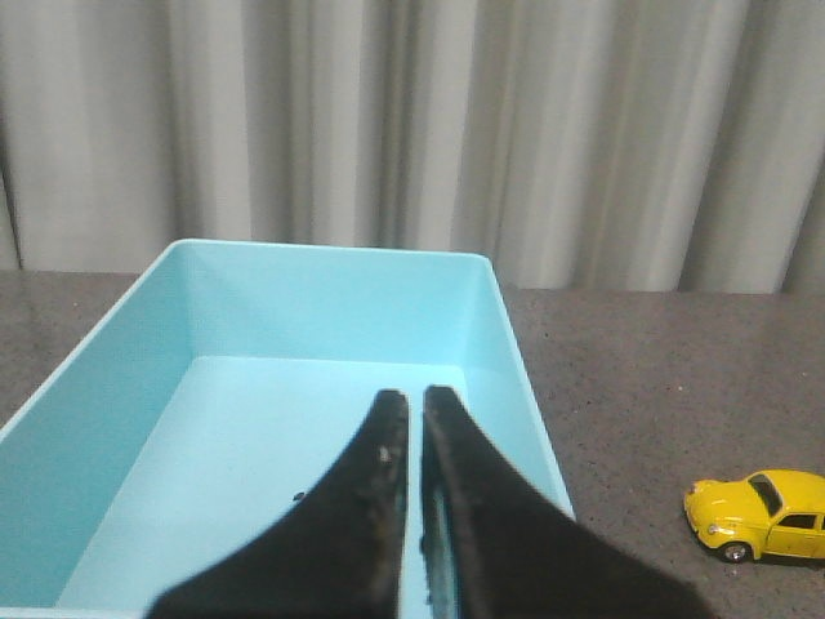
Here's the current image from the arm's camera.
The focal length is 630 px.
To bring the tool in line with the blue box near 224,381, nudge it left.
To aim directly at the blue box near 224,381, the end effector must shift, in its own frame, down.
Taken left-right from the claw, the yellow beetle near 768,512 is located 20.9 cm to the right.
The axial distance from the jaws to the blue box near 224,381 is 33.6 cm.
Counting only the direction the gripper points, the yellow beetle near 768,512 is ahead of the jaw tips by 20.1 cm.
